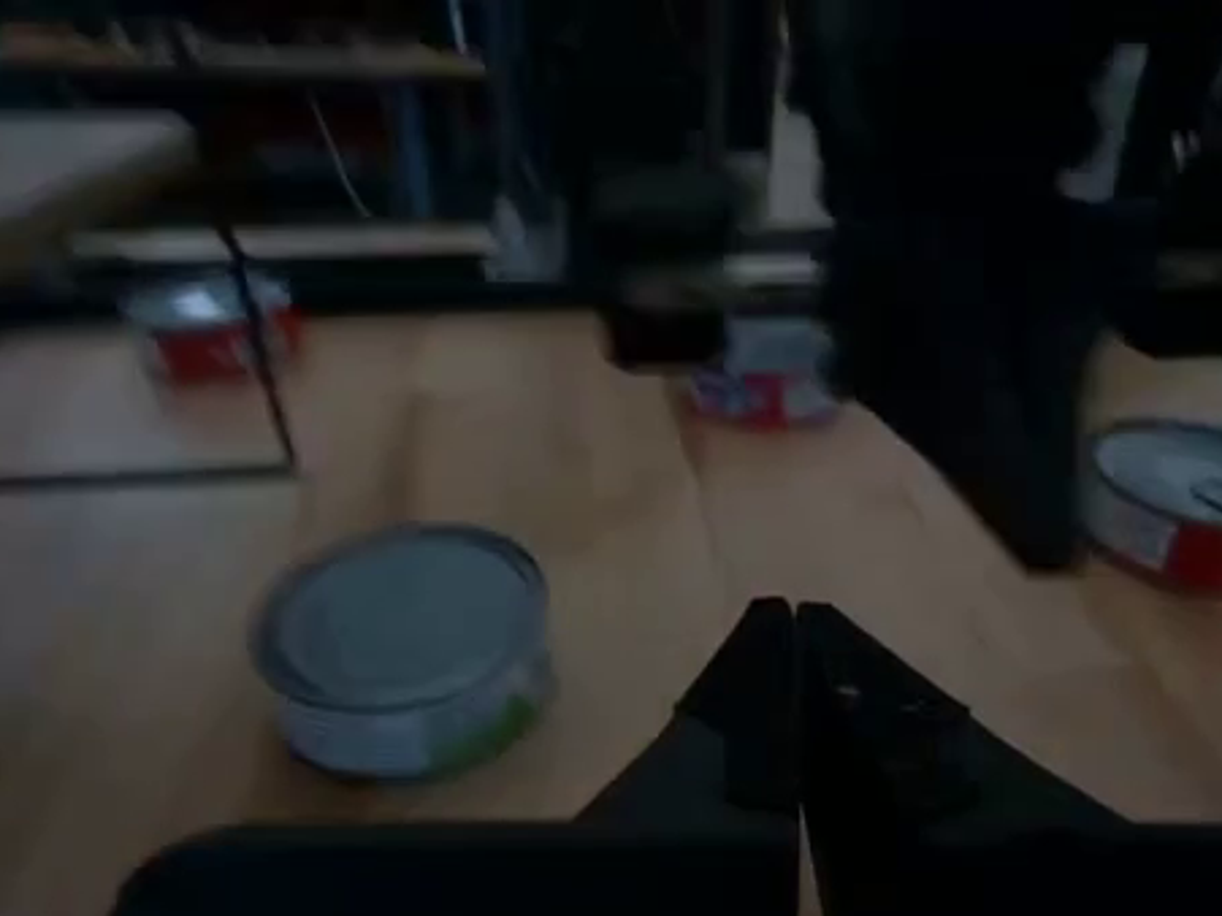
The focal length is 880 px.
**Does the silver can surpass 10 cm in width?**
No.

**the depth at the silver can in centimetres? Answer in a sentence.**
The silver can lies at roughly 25.0 cm from the camera.

